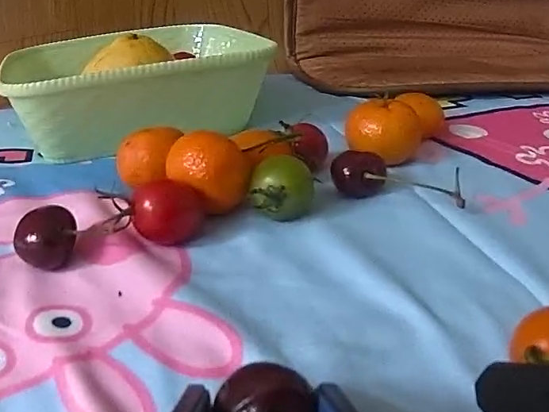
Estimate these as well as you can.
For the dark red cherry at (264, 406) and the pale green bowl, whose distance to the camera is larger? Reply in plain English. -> Given the dark red cherry at (264, 406) and the pale green bowl, the farther one from the lens is the pale green bowl.
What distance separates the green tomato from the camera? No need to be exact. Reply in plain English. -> The green tomato has a depth from the camera of 245 millimeters.
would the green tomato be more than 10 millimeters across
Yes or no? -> Yes
